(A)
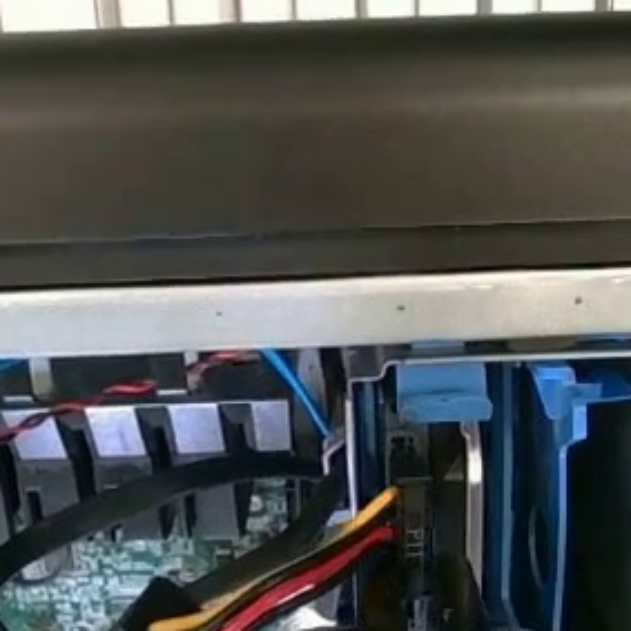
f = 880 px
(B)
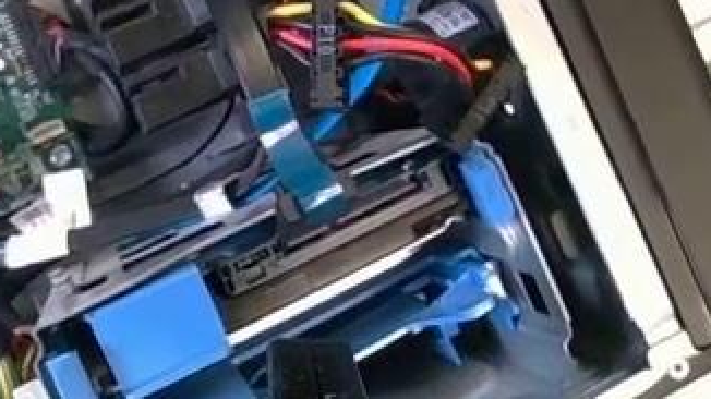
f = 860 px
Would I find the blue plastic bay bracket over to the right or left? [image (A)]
Right.
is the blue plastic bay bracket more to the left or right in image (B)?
Left.
